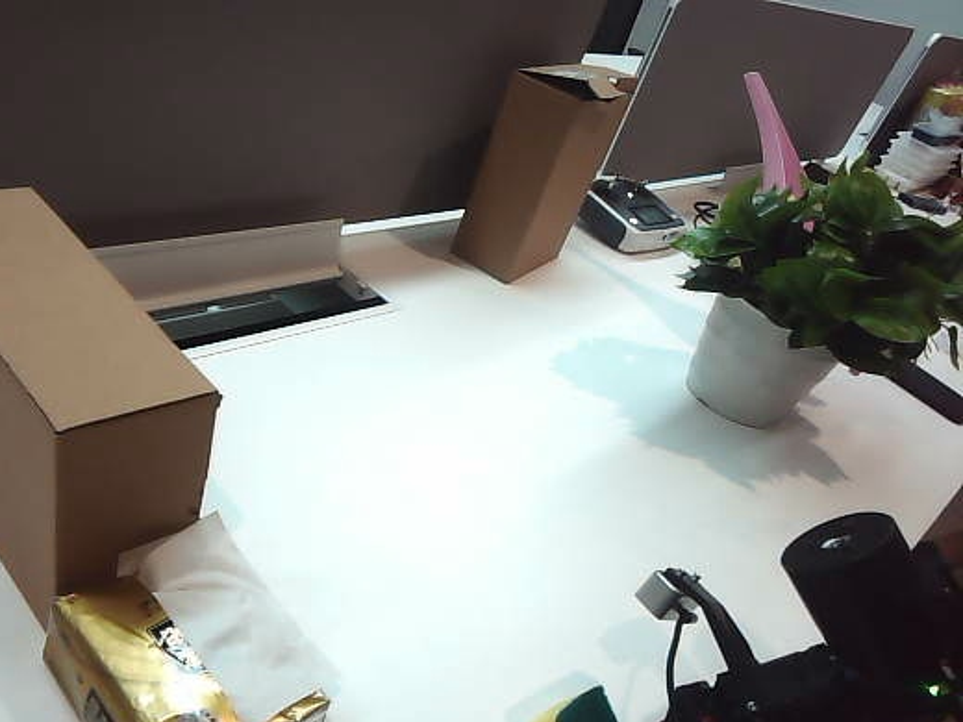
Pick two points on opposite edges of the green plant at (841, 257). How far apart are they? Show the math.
Actual size ≈ 20.2 cm
Endpoints: (793, 347), (884, 181)
Apparent size = √((884 − 793)² + (347 − 181)²) = 189 px
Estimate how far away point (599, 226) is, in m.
1.31
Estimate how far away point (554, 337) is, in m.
1.02
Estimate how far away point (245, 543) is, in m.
0.61
